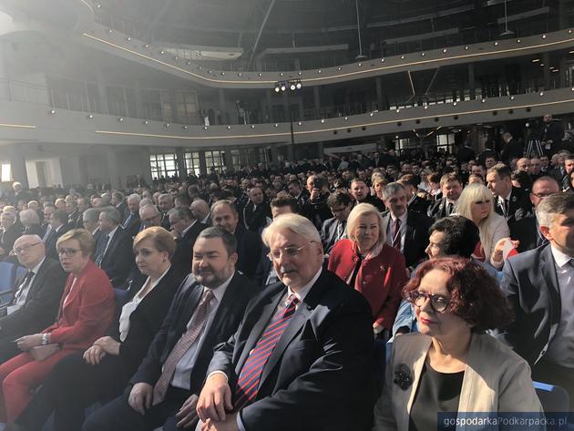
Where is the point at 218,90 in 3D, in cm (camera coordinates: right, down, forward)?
(-518, -940, 3278)

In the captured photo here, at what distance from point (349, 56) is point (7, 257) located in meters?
36.6

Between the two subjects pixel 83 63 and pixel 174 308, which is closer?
pixel 174 308

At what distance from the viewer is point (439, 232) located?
9.30 ft

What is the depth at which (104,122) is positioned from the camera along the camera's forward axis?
20.3 meters

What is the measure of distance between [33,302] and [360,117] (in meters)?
30.4

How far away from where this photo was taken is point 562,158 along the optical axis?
8.18m

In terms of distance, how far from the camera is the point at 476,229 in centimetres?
288

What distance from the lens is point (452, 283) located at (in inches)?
68.3

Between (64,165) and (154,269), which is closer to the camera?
(154,269)

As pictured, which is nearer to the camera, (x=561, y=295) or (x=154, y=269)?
(x=561, y=295)

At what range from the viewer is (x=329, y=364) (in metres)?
1.96

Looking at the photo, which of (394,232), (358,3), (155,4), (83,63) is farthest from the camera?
(358,3)

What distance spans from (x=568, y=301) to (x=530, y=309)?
186 mm

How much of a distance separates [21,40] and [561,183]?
61.2 ft

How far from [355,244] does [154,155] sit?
1176 inches

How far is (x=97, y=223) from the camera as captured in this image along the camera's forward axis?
6969mm

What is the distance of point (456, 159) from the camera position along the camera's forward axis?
50.1ft

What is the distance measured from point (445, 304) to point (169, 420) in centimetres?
180

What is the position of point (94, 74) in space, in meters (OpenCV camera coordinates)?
(-10.45, -7.66, 23.61)

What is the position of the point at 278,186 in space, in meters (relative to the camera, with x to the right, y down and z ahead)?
(-0.24, -0.80, 11.94)

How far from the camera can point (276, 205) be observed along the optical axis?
5.51 meters

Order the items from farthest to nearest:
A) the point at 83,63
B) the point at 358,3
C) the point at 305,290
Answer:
the point at 358,3, the point at 83,63, the point at 305,290
